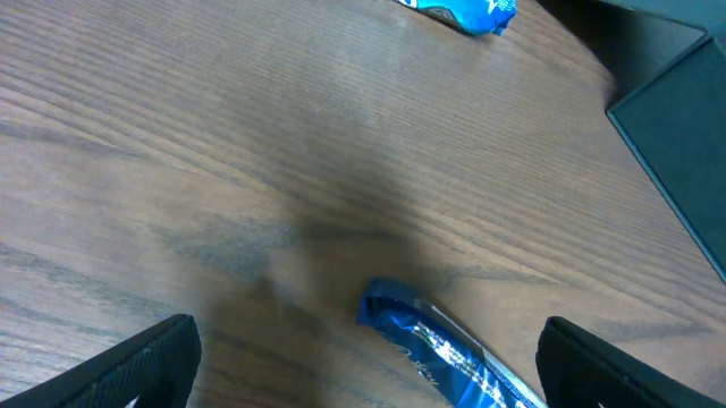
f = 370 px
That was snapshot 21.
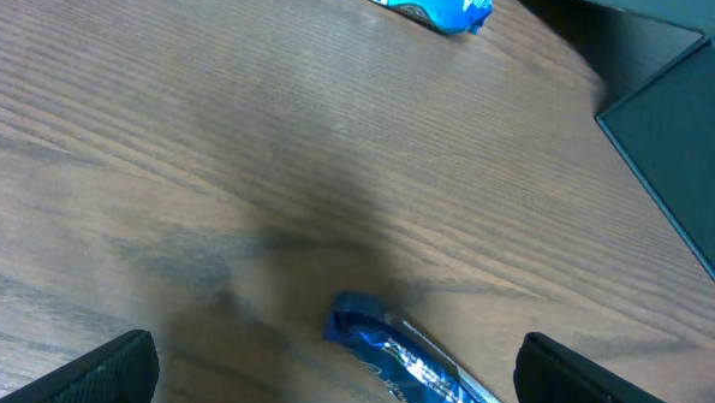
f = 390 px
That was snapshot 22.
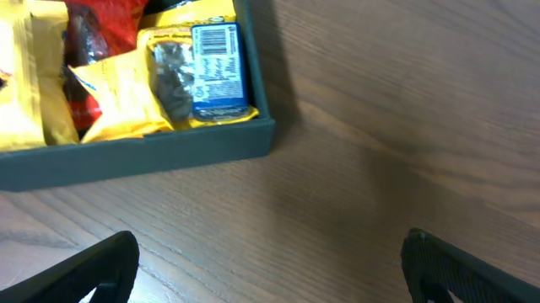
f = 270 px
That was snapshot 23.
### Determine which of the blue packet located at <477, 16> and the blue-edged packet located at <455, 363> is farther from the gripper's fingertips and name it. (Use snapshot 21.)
the blue packet

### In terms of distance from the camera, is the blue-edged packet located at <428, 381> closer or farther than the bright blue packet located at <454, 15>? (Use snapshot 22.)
closer

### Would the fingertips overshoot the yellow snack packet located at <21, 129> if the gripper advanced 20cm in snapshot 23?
yes

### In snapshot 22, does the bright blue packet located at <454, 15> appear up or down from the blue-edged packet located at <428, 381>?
up

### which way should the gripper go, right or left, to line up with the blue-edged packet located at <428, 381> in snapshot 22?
right

